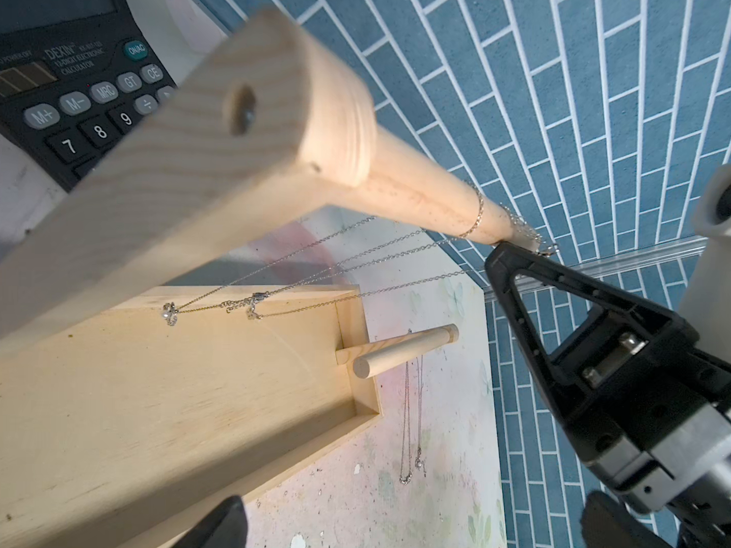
Is the black desk calculator at (47, 57) located left or right of the gripper in the camera view?
Answer: left
Which vertical direction in the frame gets the pale natural-wood jewelry display stand at (111, 418) over to the black desk calculator at (47, 57)?
Answer: up
Which way, right or left, should the pale natural-wood jewelry display stand at (111, 418) be shifted to be centred horizontally in the image?
Answer: right
Does a forward translation of 16 centimetres leave the gripper's fingertips short of the point level with the pale natural-wood jewelry display stand at (111, 418)?
Answer: no
